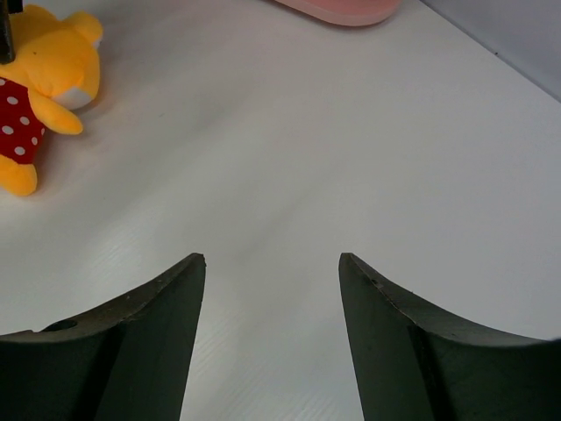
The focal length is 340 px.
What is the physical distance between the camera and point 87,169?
1.205 ft

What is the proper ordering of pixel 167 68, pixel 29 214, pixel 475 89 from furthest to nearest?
pixel 475 89 → pixel 167 68 → pixel 29 214

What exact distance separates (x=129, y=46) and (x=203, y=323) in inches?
14.16

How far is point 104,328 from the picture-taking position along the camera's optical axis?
71 mm

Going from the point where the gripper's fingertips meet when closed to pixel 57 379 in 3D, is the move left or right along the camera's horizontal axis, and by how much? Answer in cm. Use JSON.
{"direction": "left", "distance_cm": 3.0}

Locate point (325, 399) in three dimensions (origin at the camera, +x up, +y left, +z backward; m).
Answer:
(-0.165, -0.040, -0.302)

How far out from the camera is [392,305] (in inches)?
3.52

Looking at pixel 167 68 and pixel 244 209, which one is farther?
pixel 167 68

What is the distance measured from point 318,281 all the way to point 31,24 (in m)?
0.379

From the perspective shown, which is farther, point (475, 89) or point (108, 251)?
point (475, 89)

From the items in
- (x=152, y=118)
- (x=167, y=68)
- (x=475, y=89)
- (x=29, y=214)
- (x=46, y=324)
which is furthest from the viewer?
(x=475, y=89)

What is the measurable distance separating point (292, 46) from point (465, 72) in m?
0.243

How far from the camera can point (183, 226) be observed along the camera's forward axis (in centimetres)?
35.2

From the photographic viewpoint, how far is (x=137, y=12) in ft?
1.517

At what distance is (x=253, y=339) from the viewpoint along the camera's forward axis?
0.316 meters

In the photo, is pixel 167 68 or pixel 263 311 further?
pixel 167 68

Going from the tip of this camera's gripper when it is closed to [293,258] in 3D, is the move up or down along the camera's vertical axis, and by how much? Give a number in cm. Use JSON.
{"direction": "down", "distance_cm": 2.5}

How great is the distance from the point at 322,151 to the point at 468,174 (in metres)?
0.178

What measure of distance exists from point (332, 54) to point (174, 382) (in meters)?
0.457

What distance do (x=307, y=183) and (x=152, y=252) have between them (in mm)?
178

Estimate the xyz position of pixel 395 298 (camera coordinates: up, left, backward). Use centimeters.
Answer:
(-2.4, -3.2, -9.5)

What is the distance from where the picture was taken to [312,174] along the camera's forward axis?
0.388m

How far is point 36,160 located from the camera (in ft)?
1.201

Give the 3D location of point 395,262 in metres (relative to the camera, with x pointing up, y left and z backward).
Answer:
(-0.051, -0.120, -0.356)

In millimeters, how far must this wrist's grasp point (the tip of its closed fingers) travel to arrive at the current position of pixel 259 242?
204

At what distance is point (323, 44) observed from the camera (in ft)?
1.535

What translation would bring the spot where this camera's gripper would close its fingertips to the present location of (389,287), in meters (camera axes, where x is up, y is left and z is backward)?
(-0.002, -0.037, 0.045)
